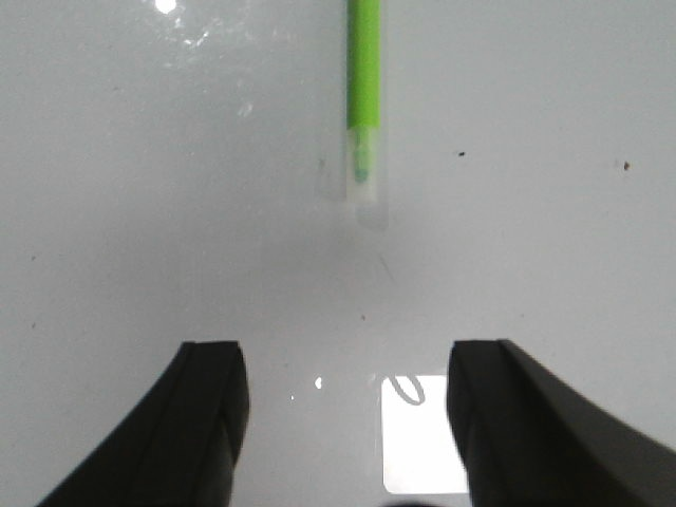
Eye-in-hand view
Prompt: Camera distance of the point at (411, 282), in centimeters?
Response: 25.0 cm

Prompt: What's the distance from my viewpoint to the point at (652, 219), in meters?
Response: 0.253 m

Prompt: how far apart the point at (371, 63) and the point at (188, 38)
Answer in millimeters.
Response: 94 mm

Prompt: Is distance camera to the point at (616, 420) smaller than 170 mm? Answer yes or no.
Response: Yes

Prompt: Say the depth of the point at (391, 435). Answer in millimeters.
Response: 243 mm

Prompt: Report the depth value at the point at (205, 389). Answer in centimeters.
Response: 9.2 cm

